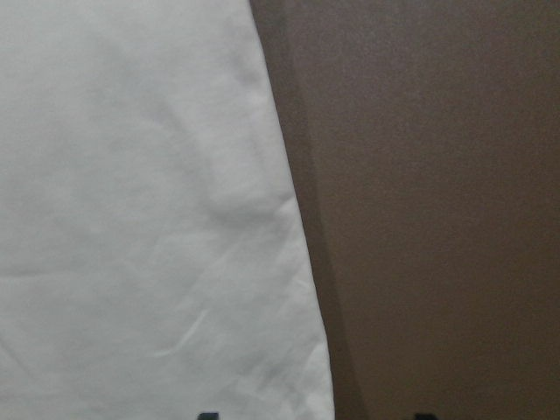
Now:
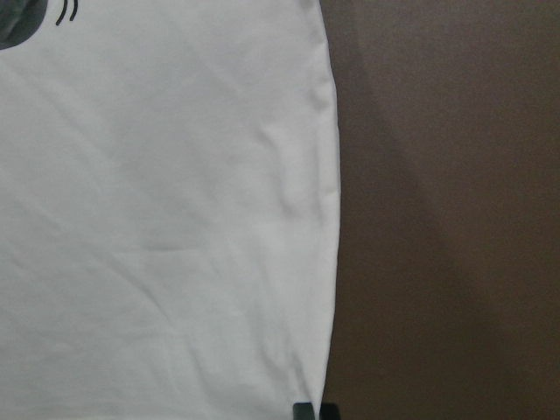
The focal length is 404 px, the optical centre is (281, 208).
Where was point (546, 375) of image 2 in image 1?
out of view
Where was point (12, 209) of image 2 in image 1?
out of view
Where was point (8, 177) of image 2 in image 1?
out of view
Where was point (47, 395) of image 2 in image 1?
out of view
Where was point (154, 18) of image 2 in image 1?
out of view
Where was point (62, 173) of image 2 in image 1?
out of view
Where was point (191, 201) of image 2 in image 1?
[60, 205]
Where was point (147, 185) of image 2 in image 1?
out of view
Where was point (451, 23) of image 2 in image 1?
out of view
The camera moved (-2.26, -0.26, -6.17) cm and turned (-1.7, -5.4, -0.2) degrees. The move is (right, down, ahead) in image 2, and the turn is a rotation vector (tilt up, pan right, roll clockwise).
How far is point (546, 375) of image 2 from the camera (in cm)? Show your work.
In image 1: out of view, so can't triangulate
Estimated depth ≈ 20.3 cm
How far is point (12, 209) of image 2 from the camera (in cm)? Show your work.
In image 1: out of view, so can't triangulate
Estimated depth ≈ 25.3 cm
